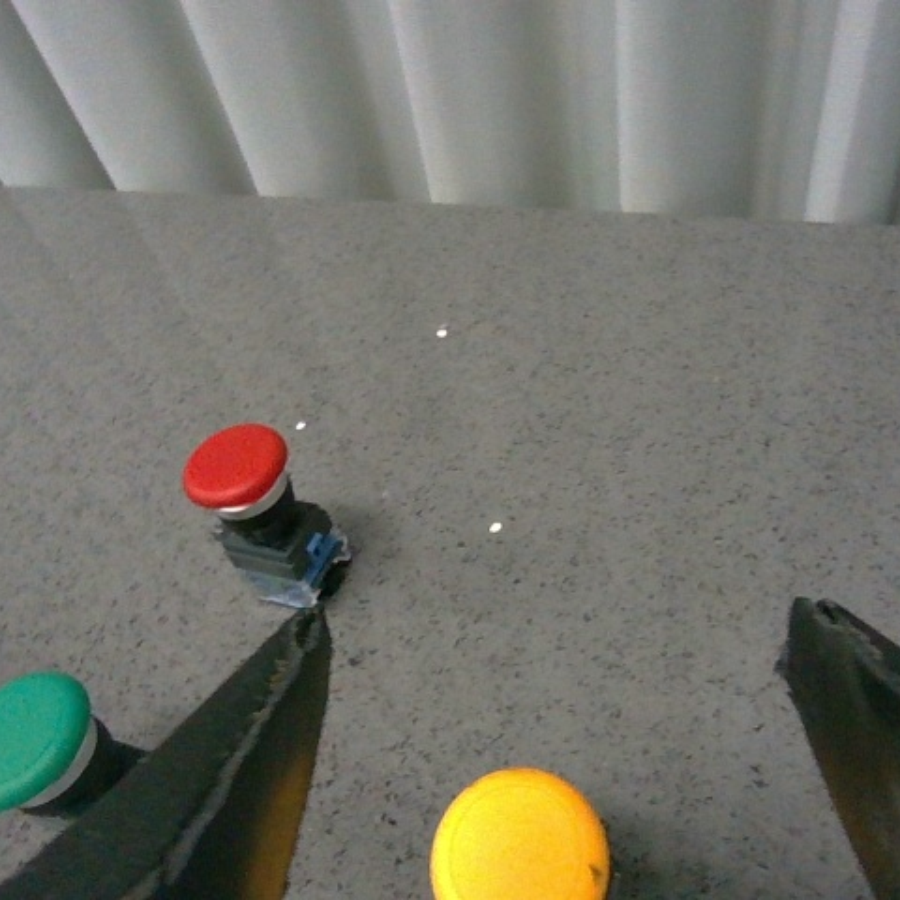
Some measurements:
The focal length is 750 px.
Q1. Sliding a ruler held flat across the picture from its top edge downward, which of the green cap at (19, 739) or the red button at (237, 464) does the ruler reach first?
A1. the red button

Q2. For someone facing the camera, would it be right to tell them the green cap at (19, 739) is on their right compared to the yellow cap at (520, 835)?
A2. yes

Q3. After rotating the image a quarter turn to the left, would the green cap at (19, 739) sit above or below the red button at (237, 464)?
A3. below

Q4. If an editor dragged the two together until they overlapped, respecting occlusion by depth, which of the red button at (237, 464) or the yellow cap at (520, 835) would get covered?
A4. the red button

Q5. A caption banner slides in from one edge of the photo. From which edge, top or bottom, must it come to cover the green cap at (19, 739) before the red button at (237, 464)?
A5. bottom

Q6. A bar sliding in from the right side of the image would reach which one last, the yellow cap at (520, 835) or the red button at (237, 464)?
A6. the red button

